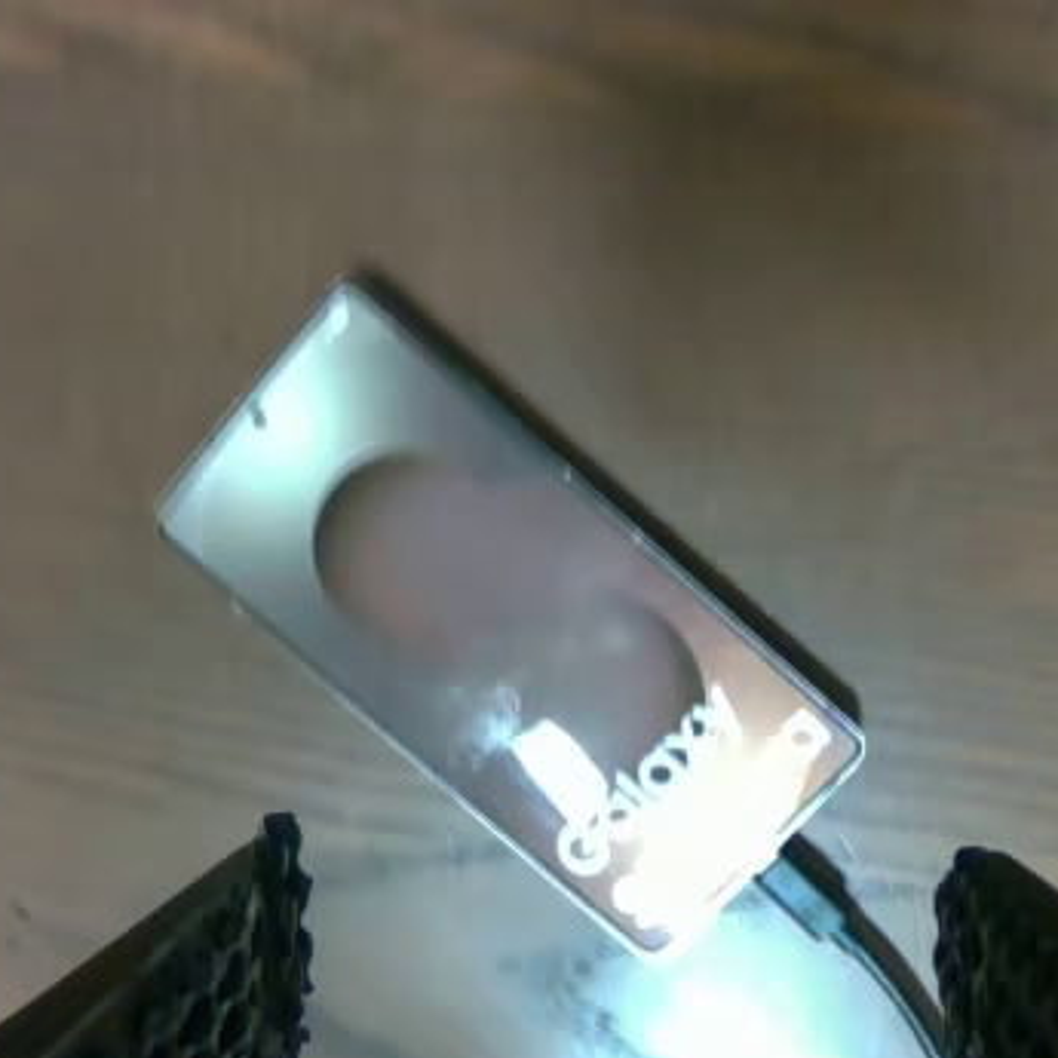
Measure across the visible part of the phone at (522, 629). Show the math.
Actual size ≈ 16.3 cm
Edges: (251, 389), (774, 853)
Apparent size = √((774 - 251)² + (853 - 389)²) = 699 px
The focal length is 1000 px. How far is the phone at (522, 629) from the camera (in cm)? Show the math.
Depth = focal length × actual size / apparent size = 1000 × 16.3 / 699 = 23.3 cm
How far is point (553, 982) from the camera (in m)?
0.252
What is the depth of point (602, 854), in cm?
24.0
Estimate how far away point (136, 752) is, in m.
0.249
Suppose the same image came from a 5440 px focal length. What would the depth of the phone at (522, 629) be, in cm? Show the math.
Depth = focal length × actual size / apparent size = 5440 × 16.3 / 699 = 126.9 cm
